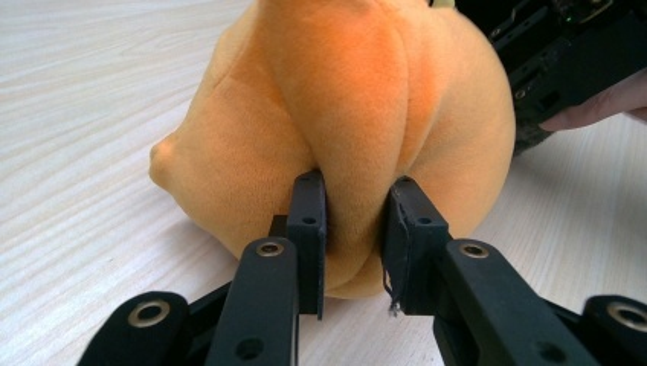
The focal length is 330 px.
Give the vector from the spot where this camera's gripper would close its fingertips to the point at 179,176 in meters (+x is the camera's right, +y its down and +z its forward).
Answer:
(-0.062, -0.010, 0.006)

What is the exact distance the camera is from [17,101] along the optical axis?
184 millimetres

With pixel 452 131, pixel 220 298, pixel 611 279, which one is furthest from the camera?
pixel 611 279

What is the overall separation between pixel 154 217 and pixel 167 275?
0.102 ft

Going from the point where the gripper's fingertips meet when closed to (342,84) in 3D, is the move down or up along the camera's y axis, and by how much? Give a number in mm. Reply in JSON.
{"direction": "up", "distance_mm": 31}

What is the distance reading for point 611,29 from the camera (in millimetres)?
136

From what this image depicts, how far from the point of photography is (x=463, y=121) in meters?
0.093

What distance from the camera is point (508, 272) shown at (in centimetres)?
6.2

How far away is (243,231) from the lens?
107mm

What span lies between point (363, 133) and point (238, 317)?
0.163 feet

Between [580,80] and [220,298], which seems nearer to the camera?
[220,298]

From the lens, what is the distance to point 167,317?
0.184ft

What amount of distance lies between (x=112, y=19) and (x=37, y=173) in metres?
0.166

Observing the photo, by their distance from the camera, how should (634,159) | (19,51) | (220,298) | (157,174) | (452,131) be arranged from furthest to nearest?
1. (634,159)
2. (19,51)
3. (157,174)
4. (452,131)
5. (220,298)

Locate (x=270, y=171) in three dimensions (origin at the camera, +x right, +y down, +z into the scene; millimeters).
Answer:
(-16, -3, 99)

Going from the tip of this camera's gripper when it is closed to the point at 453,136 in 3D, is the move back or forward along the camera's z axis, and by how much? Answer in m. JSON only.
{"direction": "back", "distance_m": 0.019}

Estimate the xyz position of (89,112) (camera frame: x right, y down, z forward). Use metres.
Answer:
(-0.136, -0.041, 0.190)

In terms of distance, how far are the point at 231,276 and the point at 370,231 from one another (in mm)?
79

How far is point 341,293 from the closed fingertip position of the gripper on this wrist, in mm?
31

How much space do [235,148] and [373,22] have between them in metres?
0.052

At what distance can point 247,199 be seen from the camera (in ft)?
0.334

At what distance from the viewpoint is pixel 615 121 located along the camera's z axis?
33.0 cm

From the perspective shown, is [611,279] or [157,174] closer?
[157,174]

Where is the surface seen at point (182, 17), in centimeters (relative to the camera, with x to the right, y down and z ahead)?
(-12.2, -14.4, 28.5)

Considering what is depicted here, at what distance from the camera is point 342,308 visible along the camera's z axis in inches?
5.73

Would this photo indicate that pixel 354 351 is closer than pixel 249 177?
No

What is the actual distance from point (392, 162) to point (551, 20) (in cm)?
13.9
